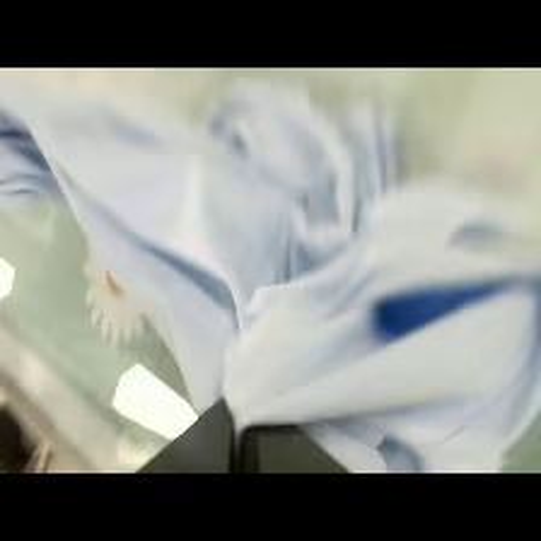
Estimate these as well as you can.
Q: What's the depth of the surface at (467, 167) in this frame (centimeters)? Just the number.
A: 32.0
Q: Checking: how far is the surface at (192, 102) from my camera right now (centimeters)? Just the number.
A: 46.4
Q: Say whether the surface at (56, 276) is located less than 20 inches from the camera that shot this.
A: No.
